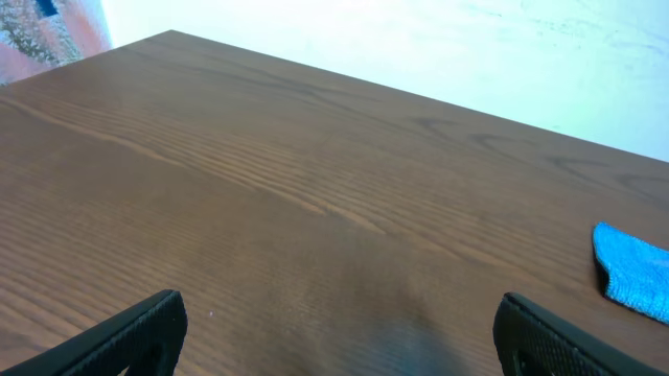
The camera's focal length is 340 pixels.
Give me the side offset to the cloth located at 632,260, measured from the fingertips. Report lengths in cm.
right: 29.6 cm

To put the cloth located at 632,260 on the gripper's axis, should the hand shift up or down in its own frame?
down

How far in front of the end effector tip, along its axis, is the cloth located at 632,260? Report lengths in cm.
around 20.0 cm

